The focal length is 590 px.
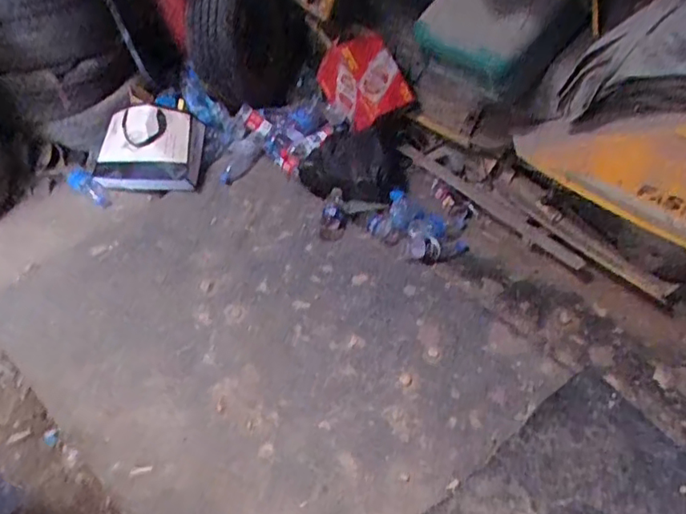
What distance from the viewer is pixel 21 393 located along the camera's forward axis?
1370 mm

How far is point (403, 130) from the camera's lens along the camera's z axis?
57.66 inches

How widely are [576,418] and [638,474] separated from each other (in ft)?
0.520

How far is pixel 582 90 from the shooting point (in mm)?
1064

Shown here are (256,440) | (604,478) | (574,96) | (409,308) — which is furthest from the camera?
(409,308)

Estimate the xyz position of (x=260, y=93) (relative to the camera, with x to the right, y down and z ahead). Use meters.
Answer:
(-0.194, -0.383, 1.372)

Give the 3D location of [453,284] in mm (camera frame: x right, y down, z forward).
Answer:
(294, 74, 1568)

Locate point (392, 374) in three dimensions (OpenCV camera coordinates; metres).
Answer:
(0.123, 0.293, 1.466)

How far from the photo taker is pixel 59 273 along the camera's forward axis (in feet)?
4.640

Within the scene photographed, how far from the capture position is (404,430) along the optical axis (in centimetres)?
148.2

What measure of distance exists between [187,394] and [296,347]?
0.931 ft

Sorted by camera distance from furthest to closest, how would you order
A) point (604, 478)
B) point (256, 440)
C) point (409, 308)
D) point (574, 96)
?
1. point (409, 308)
2. point (256, 440)
3. point (604, 478)
4. point (574, 96)

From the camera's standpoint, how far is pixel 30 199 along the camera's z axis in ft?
4.868

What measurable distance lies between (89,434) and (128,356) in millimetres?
199

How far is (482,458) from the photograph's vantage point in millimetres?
1402

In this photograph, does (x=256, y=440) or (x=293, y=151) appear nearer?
(x=256, y=440)

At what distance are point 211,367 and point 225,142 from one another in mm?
572

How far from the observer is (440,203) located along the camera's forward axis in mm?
1586

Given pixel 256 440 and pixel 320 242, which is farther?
pixel 320 242

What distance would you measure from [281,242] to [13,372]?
72.2 centimetres

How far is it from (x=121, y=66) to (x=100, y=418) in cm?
79.8

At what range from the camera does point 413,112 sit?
132.8cm

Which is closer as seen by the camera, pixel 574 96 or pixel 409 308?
pixel 574 96
